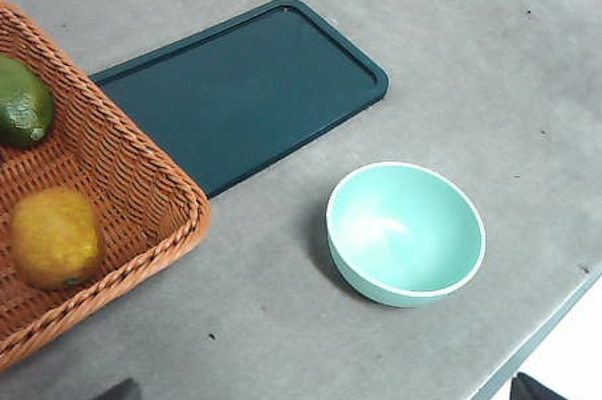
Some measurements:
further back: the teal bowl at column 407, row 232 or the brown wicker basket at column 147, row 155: teal bowl
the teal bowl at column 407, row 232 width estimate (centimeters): 12.1
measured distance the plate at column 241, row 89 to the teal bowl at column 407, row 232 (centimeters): 21.0
